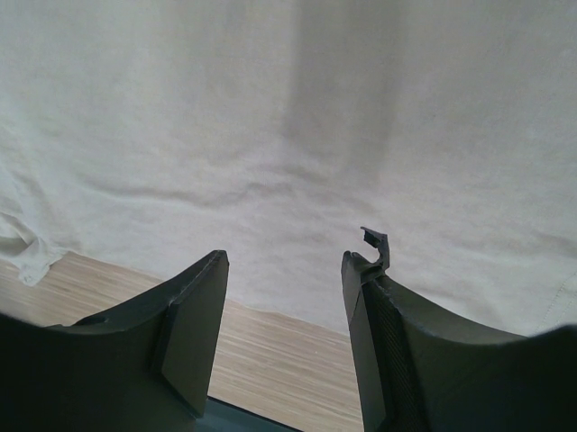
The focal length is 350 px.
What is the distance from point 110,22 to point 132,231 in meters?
0.155

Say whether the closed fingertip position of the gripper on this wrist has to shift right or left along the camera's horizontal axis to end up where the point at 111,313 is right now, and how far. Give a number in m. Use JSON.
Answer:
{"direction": "left", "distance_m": 0.038}

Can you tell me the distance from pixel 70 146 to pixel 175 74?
11.4 cm

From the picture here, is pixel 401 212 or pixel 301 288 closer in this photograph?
pixel 401 212

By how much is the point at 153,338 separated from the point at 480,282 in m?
0.202

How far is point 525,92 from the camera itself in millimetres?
153

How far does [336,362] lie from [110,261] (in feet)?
0.726

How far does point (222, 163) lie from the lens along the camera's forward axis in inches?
8.74

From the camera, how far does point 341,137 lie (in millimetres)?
189

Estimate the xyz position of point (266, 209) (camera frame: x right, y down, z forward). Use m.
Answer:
(-0.015, -0.004, 0.231)

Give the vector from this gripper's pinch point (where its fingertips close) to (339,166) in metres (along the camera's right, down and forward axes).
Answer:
(0.031, -0.046, 0.049)

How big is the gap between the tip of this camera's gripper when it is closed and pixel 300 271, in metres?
0.106

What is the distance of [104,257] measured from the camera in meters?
0.320

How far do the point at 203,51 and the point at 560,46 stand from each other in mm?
163

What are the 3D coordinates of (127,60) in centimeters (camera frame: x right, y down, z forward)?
(-9.4, -9.0, 20.3)

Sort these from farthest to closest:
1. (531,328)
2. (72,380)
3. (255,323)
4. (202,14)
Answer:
(255,323) → (531,328) → (202,14) → (72,380)

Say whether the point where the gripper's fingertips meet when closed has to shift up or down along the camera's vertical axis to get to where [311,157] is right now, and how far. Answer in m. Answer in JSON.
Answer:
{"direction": "up", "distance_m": 0.051}

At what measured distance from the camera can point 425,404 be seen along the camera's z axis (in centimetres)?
6.5

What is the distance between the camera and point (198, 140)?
0.219 m

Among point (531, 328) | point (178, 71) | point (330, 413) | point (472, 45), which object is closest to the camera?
point (472, 45)

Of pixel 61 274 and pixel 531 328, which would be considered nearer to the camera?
pixel 531 328

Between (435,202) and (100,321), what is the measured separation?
172 mm

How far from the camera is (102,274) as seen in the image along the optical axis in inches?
13.33

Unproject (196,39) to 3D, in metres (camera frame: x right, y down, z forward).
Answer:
(-0.049, -0.093, 0.184)

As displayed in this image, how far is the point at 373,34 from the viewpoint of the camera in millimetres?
159

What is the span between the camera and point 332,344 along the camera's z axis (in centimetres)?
28.8

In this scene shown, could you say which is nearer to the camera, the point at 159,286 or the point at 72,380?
the point at 72,380
